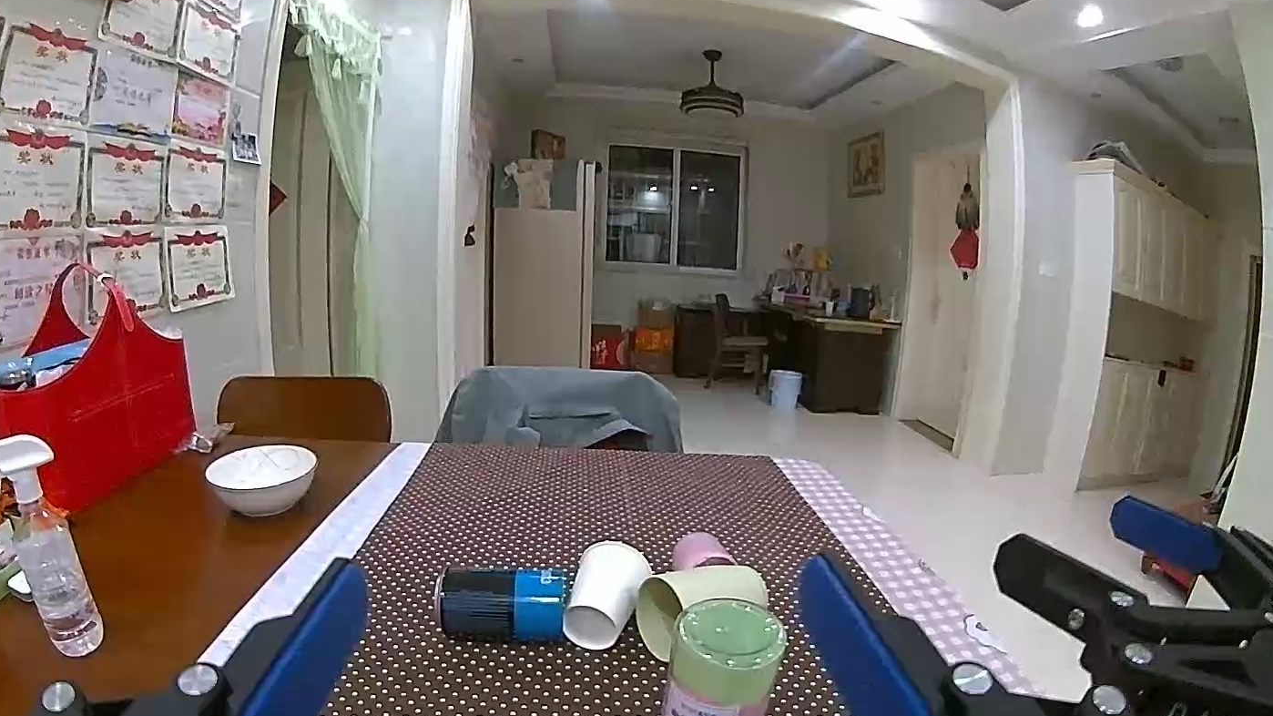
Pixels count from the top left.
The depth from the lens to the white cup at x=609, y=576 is 485 mm.
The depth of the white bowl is 713 mm.
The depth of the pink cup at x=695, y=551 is 547 mm.
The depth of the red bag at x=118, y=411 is 695 mm.
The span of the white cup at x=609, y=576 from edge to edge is 57 mm.
